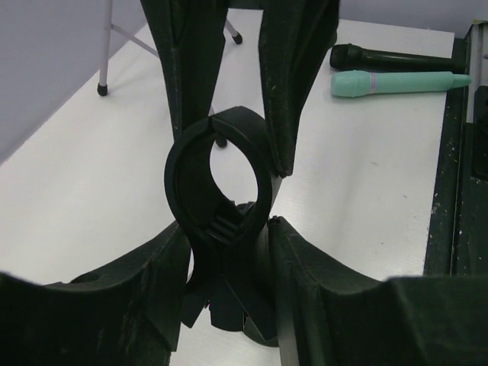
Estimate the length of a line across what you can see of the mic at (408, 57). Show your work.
Actual size ≈ 21.3 cm
Edge pixels: (330, 56), (451, 59)
Apparent size = √((451 − 330)² + (59 − 56)²) = 121 px
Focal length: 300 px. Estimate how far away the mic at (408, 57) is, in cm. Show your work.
Depth = focal length × actual size / apparent size = 300 × 21.3 / 121 = 52.8 cm
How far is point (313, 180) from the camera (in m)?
0.454
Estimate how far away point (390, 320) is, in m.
0.037
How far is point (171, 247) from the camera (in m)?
0.105
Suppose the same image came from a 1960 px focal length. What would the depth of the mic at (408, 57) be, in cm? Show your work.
Depth = focal length × actual size / apparent size = 1960 × 21.3 / 121 = 345.0 cm
